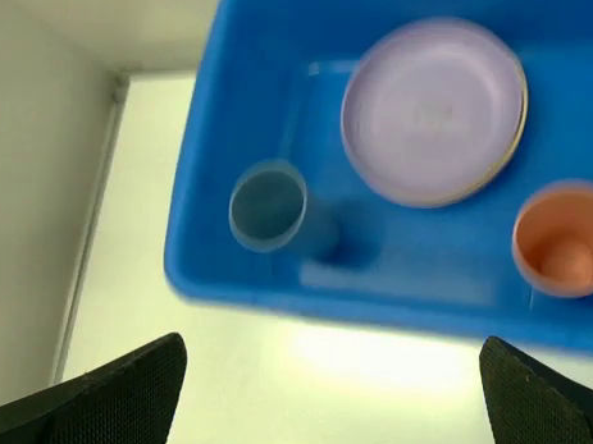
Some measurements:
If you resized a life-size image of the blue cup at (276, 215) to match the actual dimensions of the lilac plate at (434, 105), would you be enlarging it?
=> Yes.
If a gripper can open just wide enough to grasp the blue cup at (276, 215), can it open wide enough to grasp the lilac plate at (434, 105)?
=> No.
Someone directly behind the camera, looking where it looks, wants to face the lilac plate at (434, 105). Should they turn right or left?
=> Right.
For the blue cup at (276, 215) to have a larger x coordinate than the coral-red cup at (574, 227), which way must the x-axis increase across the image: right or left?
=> Left.
